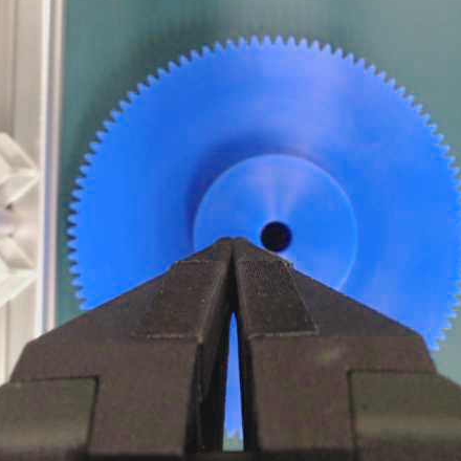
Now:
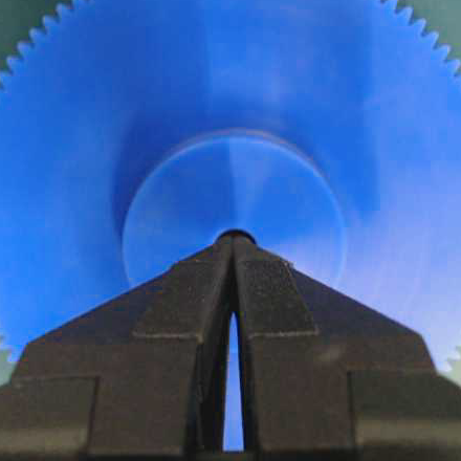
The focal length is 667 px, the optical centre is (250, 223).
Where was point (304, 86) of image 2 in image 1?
[328, 130]
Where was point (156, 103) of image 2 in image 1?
[225, 134]
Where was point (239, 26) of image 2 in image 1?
[285, 88]
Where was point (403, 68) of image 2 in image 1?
[396, 124]
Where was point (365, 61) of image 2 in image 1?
[369, 117]
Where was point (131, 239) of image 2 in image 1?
[199, 226]
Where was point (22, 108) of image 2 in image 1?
[130, 131]
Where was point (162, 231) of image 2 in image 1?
[223, 221]
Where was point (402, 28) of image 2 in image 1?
[395, 98]
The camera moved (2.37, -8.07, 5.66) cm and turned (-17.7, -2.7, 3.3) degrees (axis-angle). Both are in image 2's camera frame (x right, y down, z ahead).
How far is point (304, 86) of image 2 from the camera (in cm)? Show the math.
In image 1: (328, 130)
Lens distortion: small
With the camera's turn undone = (328, 130) rotated by (17.7, 2.7, -3.3) degrees = (357, -105)
Parallax in y = -105 - 86 = -191 px
Pixels from centre = -105 - 223 = -328 px
Depth = (focal length * move down - pixels from centre * move ahead) / parallax = (667 * (-8.07) - (-328) * 5.66) / (-191) = (-5382.69 - (-1856.48)) / (-191) = -3526.21 / (-191) = 18.5 cm
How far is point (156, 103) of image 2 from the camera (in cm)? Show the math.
In image 1: (225, 134)
Lens distortion: small
With the camera's turn undone = (225, 134) rotated by (17.7, 2.7, -3.3) degrees = (244, -91)
Parallax in y = -91 - 103 = -194 px
Pixels from centre = -91 - 223 = -314 px
Depth = (focal length * move down - pixels from centre * move ahead) / parallax = (667 * (-8.07) - (-314) * 5.66) / (-194) = (-5382.69 - (-1777.24)) / (-194) = -3605.45 / (-194) = 18.6 cm
